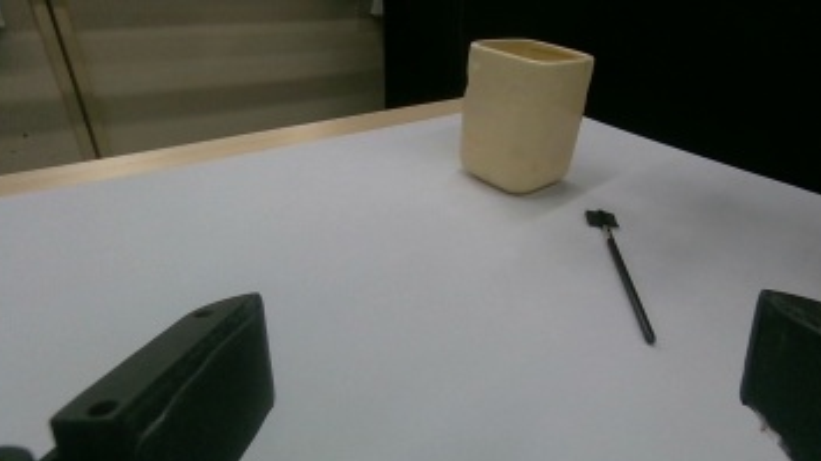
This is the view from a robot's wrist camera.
| the cup distance from lens | 14.6 in. |
| object width the cup | 3.8 in. |
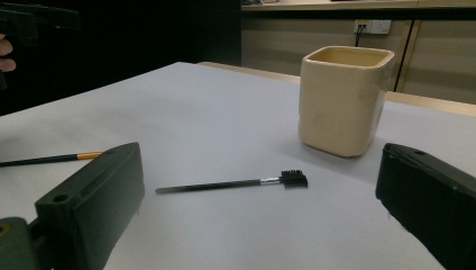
| the cup distance from lens | 9.3 in. |
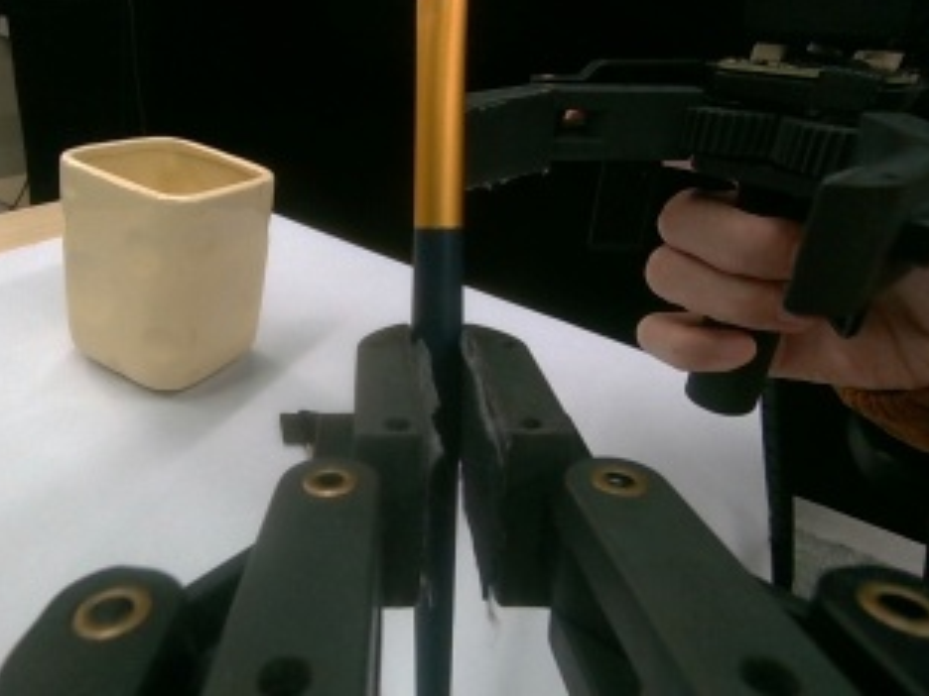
| the cream square cup distance from lens | 11.0 in. |
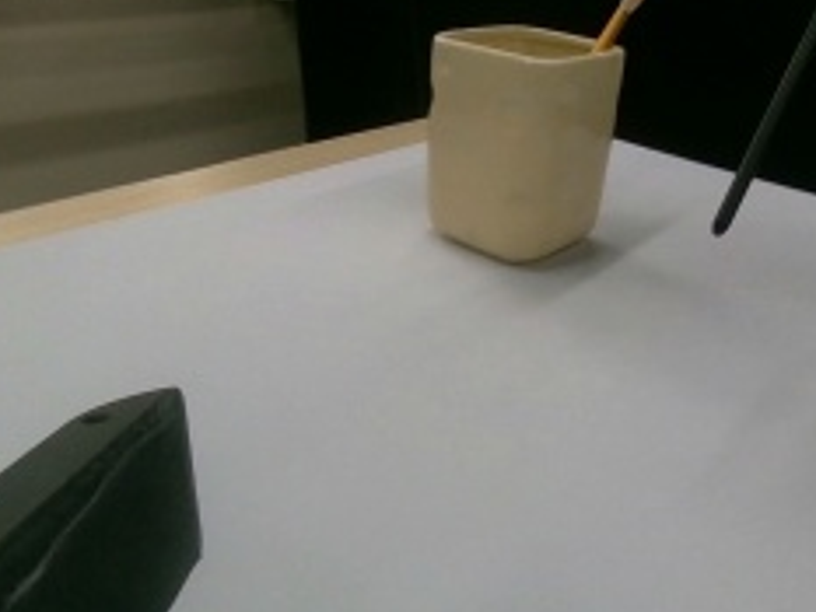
| the cup distance from lens | 14.6 in. |
